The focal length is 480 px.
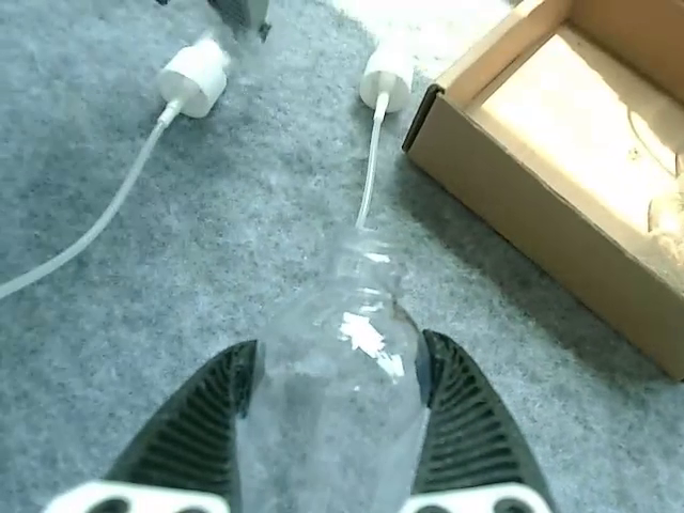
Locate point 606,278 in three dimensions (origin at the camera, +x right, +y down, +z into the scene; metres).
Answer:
(0.094, 0.008, 0.181)

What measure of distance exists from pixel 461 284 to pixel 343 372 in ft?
0.319

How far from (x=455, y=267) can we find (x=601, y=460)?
88mm

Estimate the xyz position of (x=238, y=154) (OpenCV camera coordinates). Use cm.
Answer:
(-4.8, -4.3, 20.2)

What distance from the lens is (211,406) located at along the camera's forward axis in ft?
0.319

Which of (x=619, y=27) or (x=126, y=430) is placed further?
(x=619, y=27)

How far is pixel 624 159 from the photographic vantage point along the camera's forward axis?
24.0 cm

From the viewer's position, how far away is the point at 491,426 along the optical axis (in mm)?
91

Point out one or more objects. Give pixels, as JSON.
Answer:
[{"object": "clear bottle", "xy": [340, 358]}]

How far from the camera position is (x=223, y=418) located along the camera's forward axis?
0.096m

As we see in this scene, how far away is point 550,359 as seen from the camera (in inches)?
7.47

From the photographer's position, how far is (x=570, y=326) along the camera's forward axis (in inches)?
7.77

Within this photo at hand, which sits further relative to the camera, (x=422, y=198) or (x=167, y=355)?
(x=422, y=198)

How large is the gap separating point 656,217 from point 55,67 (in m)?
0.276

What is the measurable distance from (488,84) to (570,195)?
95 millimetres

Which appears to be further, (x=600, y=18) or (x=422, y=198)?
(x=600, y=18)

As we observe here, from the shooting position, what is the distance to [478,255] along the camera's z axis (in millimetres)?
203

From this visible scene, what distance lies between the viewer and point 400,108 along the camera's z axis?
221mm
